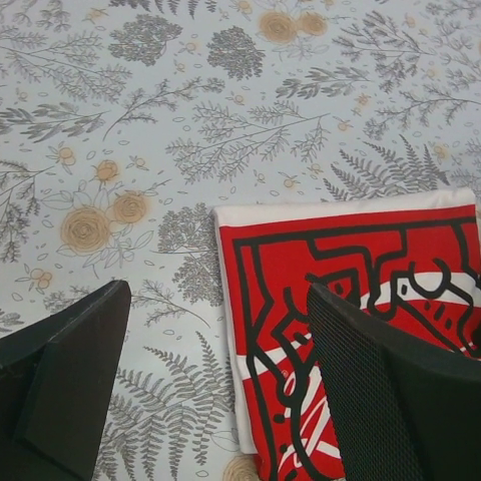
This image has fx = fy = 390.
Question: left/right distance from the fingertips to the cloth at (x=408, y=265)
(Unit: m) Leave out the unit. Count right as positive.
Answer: +0.166

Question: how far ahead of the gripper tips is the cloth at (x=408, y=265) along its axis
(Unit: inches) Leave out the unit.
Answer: 4.9

